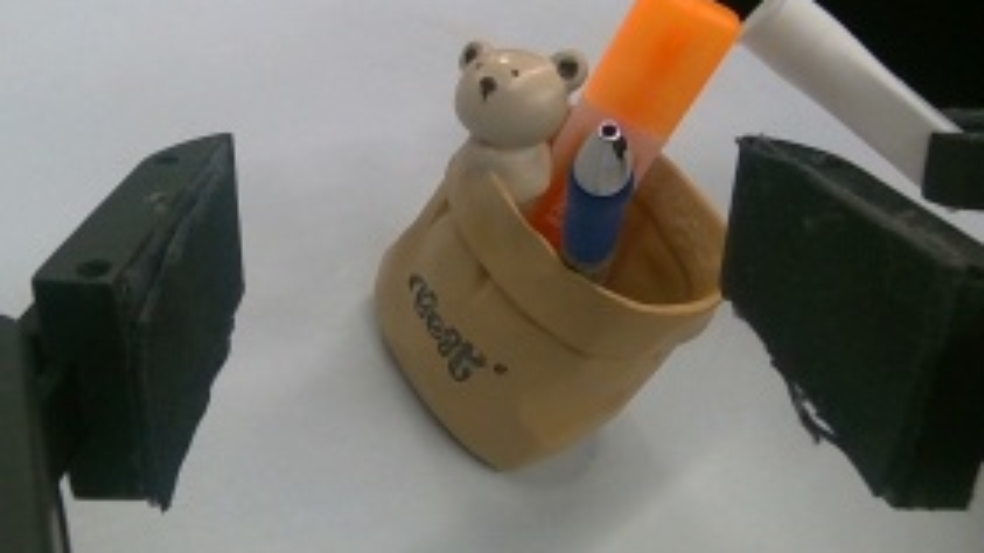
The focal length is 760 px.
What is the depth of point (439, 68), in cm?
37.3
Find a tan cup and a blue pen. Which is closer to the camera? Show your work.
Tan cup: at (527, 344), depth ~ 18.5 cm
Blue pen: at (600, 183), depth ~ 12.8 cm
Depths: 12.8 < 18.5
Closer: blue pen
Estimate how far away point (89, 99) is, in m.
0.277
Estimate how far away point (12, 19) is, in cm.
29.8
